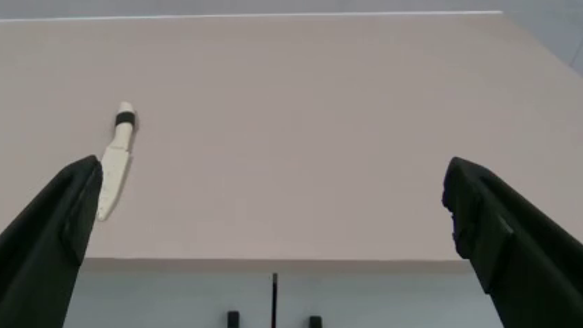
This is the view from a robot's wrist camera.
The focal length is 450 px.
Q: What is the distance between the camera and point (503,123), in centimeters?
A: 51.1 cm
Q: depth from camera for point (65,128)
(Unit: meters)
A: 0.449 m
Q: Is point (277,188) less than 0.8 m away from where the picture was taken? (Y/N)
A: Y
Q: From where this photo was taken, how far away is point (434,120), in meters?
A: 0.503 m
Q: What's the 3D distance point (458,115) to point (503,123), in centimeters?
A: 4.7 cm
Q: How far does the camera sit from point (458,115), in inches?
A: 20.3 in
